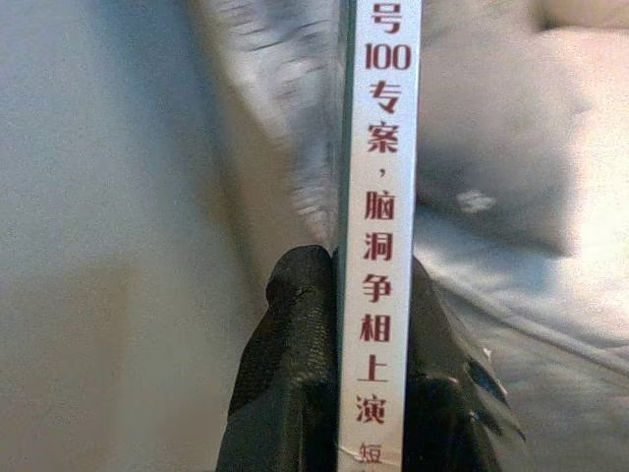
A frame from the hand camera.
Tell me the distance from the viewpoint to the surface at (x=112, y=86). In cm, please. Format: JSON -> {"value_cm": 33.9}
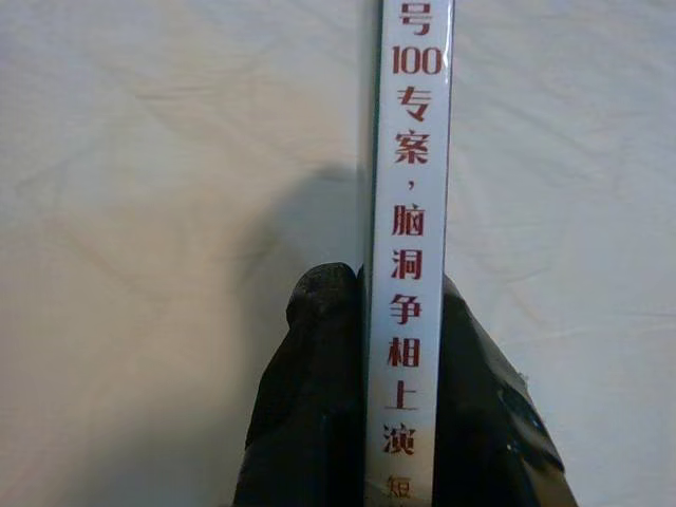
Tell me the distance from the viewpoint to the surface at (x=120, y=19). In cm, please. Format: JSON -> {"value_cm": 23.9}
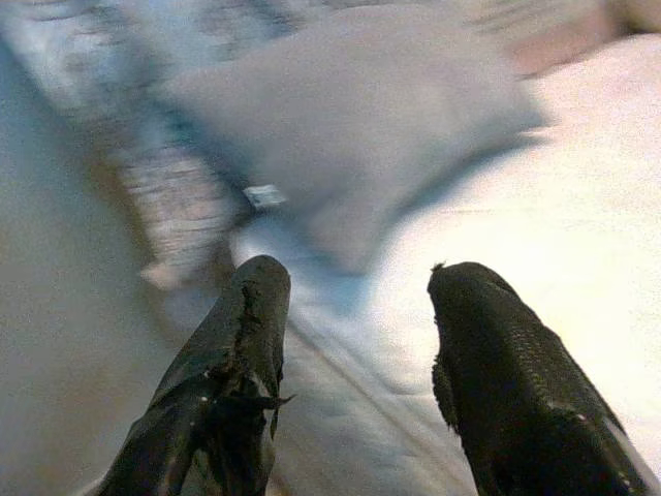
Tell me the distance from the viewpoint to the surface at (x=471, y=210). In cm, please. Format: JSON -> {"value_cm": 45.4}
